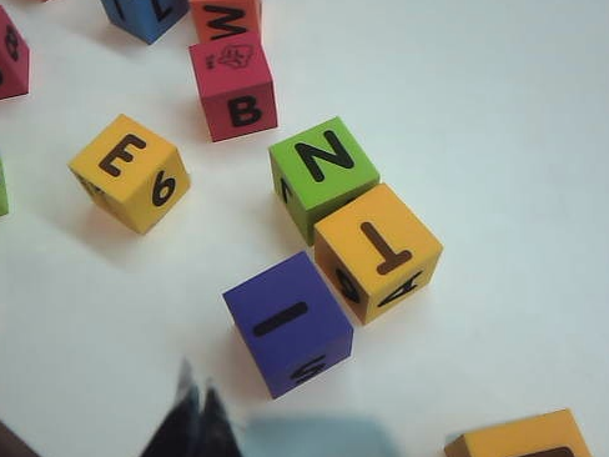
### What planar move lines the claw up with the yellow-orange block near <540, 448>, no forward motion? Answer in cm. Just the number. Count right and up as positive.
(+13.4, -14.9)

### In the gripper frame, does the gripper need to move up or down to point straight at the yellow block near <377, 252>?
down

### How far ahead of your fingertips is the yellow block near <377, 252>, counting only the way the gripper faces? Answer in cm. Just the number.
18.0

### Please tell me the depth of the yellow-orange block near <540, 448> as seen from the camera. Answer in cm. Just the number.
25.0

